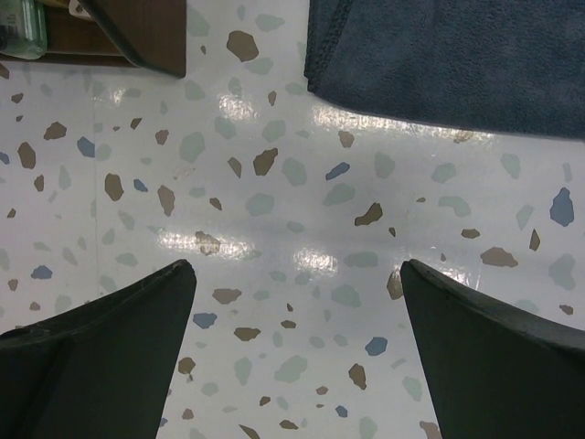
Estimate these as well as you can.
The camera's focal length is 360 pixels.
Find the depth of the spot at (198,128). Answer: 23.2 cm.
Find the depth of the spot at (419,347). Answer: 13.0 cm.
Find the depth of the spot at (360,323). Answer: 23.8 cm.
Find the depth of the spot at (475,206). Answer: 21.2 cm.
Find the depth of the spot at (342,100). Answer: 20.3 cm.
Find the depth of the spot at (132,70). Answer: 23.2 cm.
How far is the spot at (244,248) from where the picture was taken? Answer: 24.2 cm.
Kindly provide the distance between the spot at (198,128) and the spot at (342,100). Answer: 9.4 cm.
